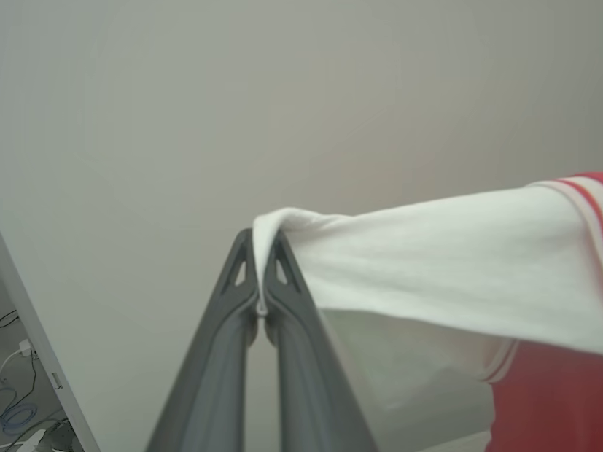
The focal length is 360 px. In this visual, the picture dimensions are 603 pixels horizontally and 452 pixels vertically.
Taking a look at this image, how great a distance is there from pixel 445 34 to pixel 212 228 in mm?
397

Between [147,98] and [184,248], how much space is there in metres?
0.21

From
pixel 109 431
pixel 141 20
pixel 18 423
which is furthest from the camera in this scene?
pixel 18 423

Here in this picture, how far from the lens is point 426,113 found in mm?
505

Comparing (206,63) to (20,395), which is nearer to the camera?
(206,63)

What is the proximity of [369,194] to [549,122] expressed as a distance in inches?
10.82

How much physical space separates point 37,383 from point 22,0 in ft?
4.38

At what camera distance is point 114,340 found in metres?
0.53

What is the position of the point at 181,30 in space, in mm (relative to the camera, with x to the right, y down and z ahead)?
(-145, -239, 407)

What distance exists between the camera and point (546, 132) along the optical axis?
550 mm

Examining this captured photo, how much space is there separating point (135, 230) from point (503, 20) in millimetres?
562

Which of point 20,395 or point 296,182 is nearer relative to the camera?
point 296,182

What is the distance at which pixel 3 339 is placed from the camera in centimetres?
145.7

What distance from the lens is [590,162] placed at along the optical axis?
0.58 m

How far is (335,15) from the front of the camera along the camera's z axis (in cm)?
44.1

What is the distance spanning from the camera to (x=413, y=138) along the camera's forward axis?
1.683ft

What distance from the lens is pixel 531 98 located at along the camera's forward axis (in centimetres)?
53.0

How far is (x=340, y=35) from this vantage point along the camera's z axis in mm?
449

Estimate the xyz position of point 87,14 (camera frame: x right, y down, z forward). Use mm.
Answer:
(-251, -252, 377)

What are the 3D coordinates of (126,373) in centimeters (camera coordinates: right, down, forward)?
(-28.6, 24.3, 55.1)

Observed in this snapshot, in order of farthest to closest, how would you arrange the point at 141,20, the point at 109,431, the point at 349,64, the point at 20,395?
the point at 20,395, the point at 109,431, the point at 349,64, the point at 141,20

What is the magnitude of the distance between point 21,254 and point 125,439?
0.39m

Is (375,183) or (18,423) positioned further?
(18,423)
